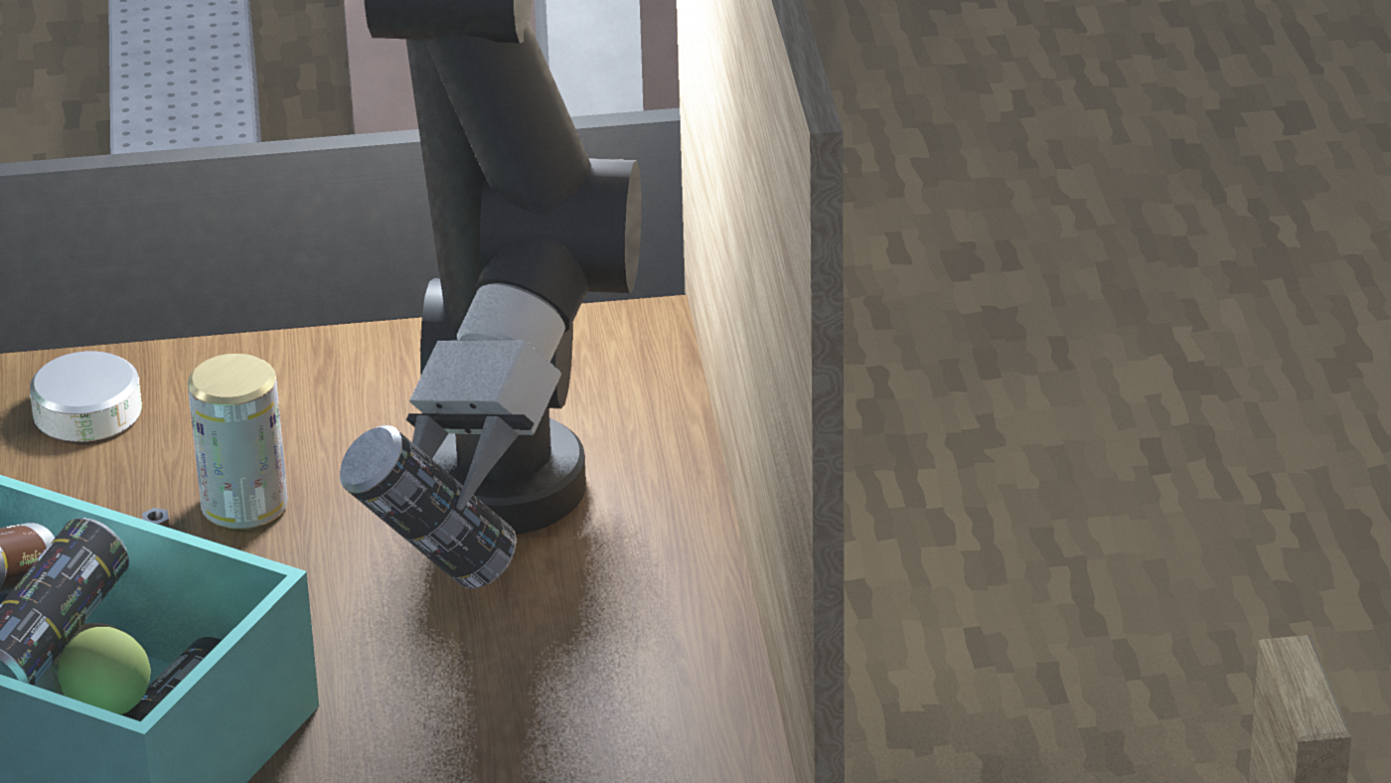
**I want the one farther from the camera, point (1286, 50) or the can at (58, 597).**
point (1286, 50)

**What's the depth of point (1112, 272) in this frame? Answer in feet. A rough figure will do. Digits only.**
17

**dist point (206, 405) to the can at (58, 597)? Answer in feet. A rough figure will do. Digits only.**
1

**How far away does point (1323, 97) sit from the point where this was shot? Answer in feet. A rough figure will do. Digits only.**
18

